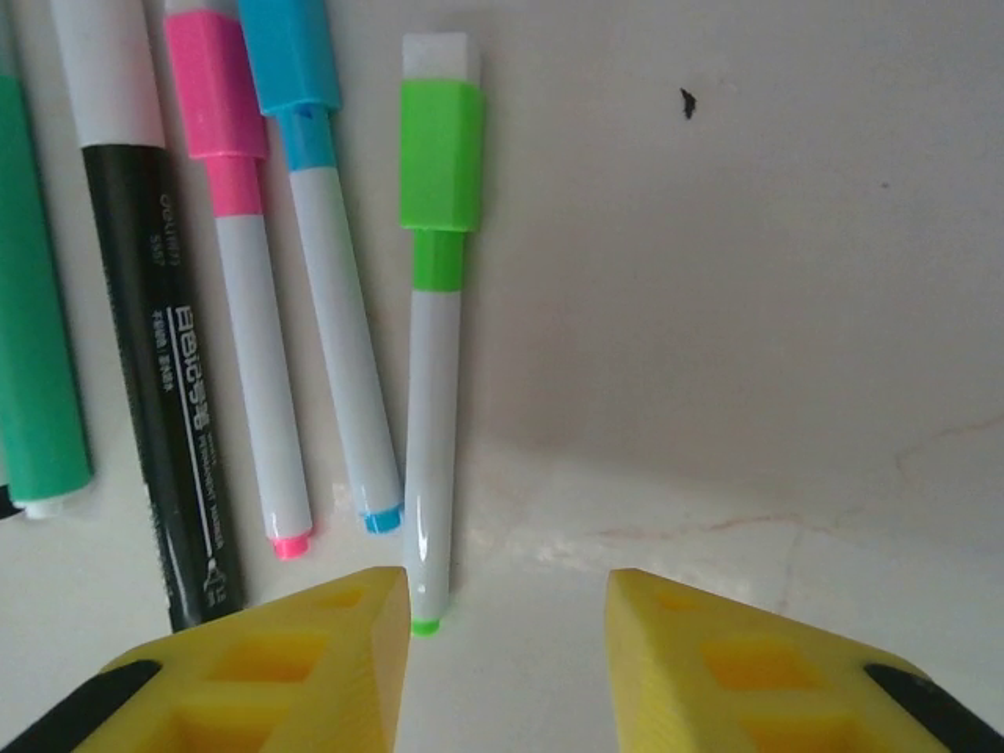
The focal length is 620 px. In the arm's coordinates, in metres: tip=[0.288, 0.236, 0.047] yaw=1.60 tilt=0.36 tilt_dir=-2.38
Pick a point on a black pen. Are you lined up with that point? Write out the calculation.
Black pen: pixel (157, 361)
Going straight down, the gripper lands at: (545, 514)
Offset right in the picture ≈ -0.079 m
Offset up in the picture ≈ 0.029 m
Picture right, in the arm's axes = (cos(yaw), sin(yaw)) = (cos(1.60), sin(1.60)) = (-0.029, 1.000)
Picture up, in the arm's axes = (-sin(yaw), cos(yaw)) = (-1.000, -0.029)
Move = offset right × picture right + offset up × picture up = -0.079 × (-0.029, 1.000) + 0.029 × (-1.000, -0.029) = (-0.027, -0.080) m
Target = tip + move = (0.288, 0.236) + (-0.027, -0.080) = (0.261, 0.156) m
Length of the move = √((-0.027)² + (-0.080)²) = 0.084 m
Lined up (within 0.02 m)? 0.084 ≥ 0.02, so no
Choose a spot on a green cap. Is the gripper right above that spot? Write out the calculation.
Green cap: pixel (440, 157)
Going straight down, the gripper lands at: (545, 514)
Offset right in the picture ≈ -0.018 m
Offset up in the picture ≈ 0.067 m
Picture right, in the arm's axes = (cos(yaw), sin(yaw)) = (cos(1.60), sin(1.60)) = (-0.029, 1.000)
Picture up, in the arm's axes = (-sin(yaw), cos(yaw)) = (-1.000, -0.029)
Move = offset right × picture right + offset up × picture up = -0.018 × (-0.029, 1.000) + 0.067 × (-1.000, -0.029) = (-0.066, -0.020) m
Target = tip + move = (0.288, 0.236) + (-0.066, -0.020) = (0.222, 0.216) m
Length of the move = √((-0.066)² + (-0.020)²) = 0.069 m
Lined up (within 0.02 m)? 0.069 ≥ 0.02, so no
